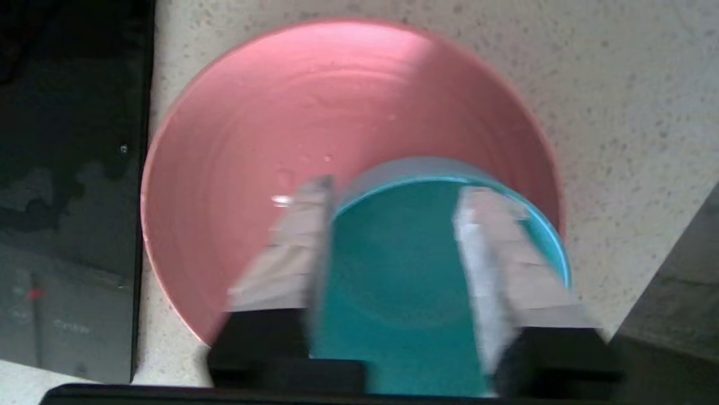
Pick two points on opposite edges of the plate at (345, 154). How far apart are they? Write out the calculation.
True size ≈ 17.8 cm
Endpoints: (143, 218), (517, 101)
Size in the image = √((517 - 143)² + (218 - 101)²) = 392 px
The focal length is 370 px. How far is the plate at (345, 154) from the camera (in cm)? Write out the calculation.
Depth = focal length · true size / size in the image = 370 · 17.8 / 392 = 16.8 cm
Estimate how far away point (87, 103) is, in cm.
17.7
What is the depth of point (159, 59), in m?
0.17
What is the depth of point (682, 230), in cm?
19.6
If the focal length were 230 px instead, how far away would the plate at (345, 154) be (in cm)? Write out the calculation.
Depth = focal length · true size / size in the image = 230 · 17.8 / 392 = 10.4 cm
